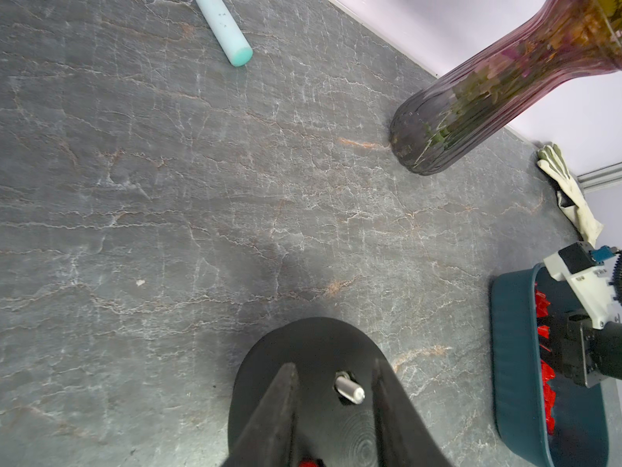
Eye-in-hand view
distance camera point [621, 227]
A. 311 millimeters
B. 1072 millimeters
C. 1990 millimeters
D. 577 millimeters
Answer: D. 577 millimeters
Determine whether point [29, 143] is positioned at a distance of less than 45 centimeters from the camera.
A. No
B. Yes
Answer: B. Yes
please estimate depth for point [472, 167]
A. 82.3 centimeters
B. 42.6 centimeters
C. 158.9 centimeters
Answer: B. 42.6 centimeters
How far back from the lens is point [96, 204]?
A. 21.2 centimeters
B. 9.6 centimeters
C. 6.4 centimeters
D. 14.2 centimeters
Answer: A. 21.2 centimeters
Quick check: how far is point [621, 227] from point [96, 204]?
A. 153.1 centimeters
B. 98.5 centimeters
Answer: B. 98.5 centimeters
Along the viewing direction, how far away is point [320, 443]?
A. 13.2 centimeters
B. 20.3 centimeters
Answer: A. 13.2 centimeters
